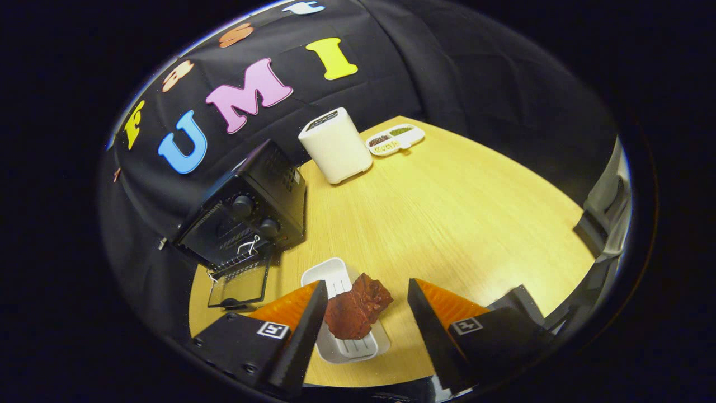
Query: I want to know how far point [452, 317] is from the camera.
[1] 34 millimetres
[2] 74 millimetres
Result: 2
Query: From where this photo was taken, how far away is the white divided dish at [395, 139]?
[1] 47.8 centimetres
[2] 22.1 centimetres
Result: 1
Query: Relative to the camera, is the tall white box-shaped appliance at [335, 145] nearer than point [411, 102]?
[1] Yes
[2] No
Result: 1
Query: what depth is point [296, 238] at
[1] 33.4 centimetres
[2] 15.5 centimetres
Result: 1
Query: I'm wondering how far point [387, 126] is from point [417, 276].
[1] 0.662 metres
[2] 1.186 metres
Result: 1
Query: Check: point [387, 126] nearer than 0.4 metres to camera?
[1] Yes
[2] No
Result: 2
